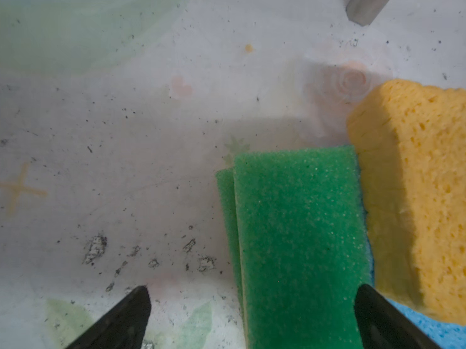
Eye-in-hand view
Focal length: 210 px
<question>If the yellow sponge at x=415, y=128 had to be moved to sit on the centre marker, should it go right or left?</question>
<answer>Left</answer>
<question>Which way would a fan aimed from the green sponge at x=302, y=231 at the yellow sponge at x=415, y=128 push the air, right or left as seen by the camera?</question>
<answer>Right</answer>
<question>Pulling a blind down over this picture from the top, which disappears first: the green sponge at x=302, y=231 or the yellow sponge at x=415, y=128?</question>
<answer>The yellow sponge</answer>
